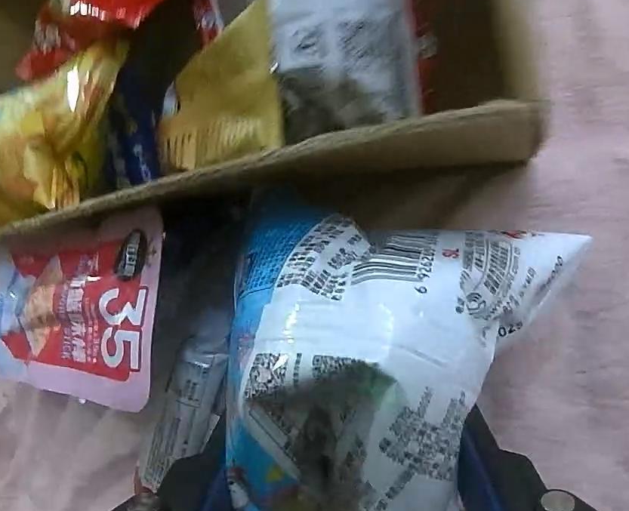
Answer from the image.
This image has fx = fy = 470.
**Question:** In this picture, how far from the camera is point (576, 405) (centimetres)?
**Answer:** The depth is 12 centimetres.

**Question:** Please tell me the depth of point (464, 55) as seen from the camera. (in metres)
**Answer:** The depth is 0.14 metres.

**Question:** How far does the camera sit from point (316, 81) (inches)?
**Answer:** I'd say 5 inches.

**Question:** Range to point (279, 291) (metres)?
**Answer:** That's 0.10 metres.

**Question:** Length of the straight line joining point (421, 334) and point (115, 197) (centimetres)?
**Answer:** It's about 8 centimetres.

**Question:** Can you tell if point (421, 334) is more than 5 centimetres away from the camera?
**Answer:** Yes

